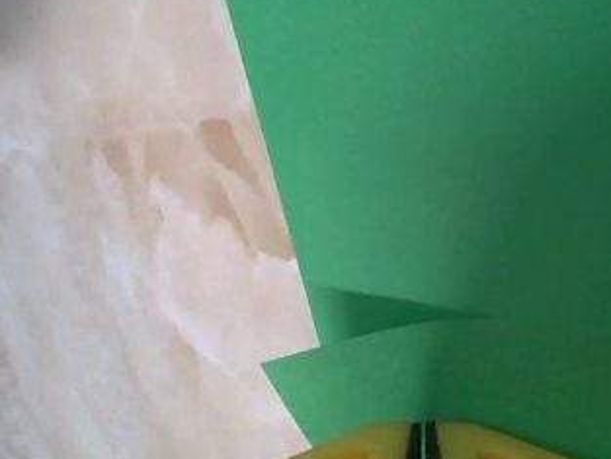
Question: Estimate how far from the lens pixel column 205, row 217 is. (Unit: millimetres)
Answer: ~125 mm

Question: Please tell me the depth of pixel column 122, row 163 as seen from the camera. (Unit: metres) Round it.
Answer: ~0.14 m

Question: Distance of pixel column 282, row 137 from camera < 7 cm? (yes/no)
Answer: No

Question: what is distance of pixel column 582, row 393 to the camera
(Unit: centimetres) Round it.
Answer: ~7 cm

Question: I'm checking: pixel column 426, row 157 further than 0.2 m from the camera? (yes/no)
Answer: No

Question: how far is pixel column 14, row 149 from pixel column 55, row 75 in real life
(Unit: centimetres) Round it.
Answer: ~4 cm

